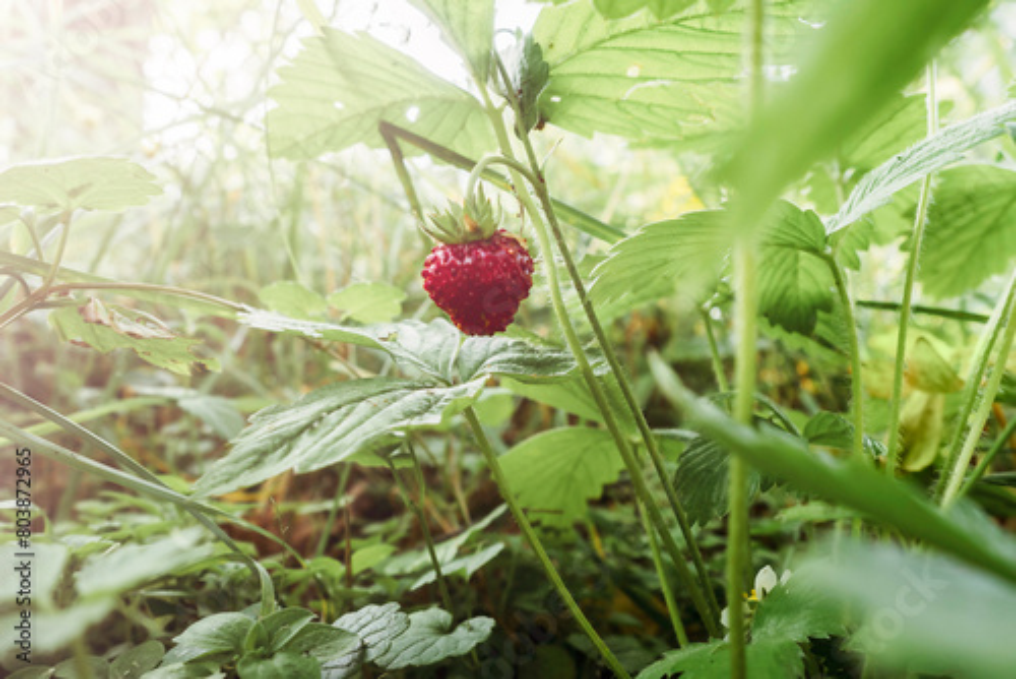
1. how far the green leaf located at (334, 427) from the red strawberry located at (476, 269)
1.1 inches
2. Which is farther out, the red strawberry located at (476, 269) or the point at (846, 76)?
the red strawberry located at (476, 269)
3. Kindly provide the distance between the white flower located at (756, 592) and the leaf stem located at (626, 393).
1.6 inches
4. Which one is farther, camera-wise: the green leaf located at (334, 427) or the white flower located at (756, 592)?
the white flower
